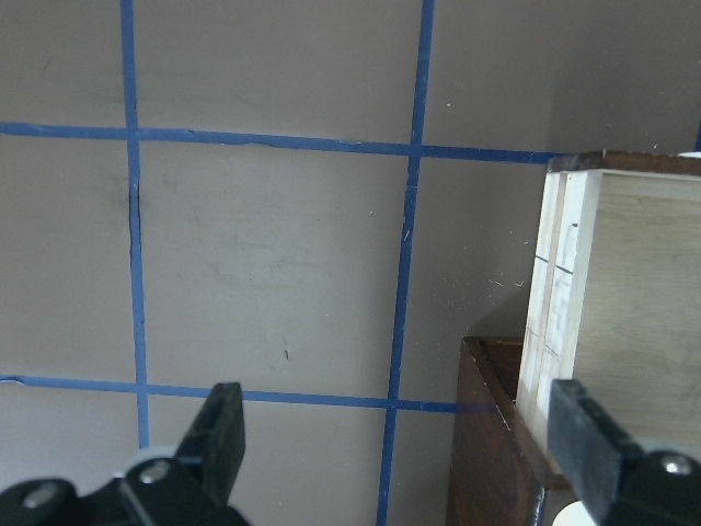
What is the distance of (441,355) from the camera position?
1.550 ft

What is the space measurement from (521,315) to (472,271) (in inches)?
2.43

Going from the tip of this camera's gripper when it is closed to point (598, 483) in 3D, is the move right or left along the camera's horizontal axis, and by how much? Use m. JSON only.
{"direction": "right", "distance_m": 0.040}

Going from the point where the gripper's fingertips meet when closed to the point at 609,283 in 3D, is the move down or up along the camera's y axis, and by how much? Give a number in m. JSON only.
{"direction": "up", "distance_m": 0.025}

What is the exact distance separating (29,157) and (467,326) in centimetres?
40.9

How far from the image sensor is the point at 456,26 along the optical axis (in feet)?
1.343

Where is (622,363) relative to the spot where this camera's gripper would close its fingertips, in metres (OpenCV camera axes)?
(0.164, 0.029, 0.182)

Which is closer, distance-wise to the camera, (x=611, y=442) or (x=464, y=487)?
(x=611, y=442)

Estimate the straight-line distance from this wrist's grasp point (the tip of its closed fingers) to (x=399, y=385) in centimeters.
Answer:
33.1

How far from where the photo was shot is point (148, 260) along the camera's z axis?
0.455 metres

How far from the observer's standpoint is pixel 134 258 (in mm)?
455

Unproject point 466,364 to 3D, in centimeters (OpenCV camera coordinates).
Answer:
(9.3, 9.0, 44.8)

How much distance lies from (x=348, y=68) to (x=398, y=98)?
0.047 metres

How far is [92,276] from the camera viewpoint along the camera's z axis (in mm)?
459

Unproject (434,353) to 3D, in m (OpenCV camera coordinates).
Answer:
(0.069, 0.085, 0.472)

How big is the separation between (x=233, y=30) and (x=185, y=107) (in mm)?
74

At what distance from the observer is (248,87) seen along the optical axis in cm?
42.1

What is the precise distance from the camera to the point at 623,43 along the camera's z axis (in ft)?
1.348

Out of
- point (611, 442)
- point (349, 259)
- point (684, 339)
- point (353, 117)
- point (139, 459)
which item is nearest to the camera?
point (611, 442)

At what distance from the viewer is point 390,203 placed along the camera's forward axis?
44.2 cm

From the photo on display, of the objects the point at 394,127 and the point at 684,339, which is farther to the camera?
the point at 394,127

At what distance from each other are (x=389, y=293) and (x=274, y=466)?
0.683ft

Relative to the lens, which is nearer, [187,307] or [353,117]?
[353,117]

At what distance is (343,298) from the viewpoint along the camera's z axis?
18.16 inches

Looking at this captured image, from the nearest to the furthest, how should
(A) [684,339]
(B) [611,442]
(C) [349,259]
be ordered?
(B) [611,442] → (A) [684,339] → (C) [349,259]

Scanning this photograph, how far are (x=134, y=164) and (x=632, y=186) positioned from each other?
383mm

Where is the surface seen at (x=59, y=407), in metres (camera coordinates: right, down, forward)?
(-0.287, 0.139, 0.489)
